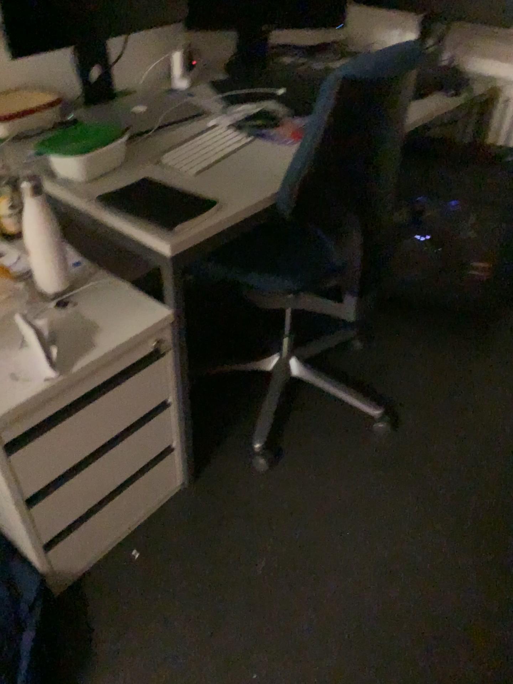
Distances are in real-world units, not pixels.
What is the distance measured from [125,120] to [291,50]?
1.01 meters

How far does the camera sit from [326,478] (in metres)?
1.60

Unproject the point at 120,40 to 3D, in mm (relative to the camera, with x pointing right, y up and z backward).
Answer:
(-411, 895, -1735)

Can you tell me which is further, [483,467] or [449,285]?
[449,285]

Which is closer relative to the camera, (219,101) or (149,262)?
(149,262)

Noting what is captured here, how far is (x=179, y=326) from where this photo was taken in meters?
1.25

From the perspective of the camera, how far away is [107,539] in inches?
54.8

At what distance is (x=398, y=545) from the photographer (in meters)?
1.45

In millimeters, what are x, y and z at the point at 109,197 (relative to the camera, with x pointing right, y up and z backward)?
(-310, 291, -1213)

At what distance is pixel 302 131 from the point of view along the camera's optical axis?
1.44 metres

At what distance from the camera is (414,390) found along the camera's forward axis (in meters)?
1.88

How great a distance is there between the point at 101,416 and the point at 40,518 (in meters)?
0.25

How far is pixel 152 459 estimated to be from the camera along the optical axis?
1384mm

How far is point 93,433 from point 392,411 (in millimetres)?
985

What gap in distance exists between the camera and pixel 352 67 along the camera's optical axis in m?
1.07

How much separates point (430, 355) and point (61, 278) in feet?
4.40

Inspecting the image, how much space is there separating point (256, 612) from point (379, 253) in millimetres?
920

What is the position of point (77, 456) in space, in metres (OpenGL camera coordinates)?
(-0.36, -0.25, -1.17)

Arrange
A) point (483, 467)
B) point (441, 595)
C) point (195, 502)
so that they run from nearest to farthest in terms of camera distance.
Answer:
1. point (441, 595)
2. point (195, 502)
3. point (483, 467)

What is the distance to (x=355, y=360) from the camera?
6.46ft

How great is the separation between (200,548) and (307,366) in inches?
27.6

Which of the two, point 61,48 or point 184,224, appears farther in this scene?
point 61,48

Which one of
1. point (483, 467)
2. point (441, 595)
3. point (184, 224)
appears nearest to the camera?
point (184, 224)
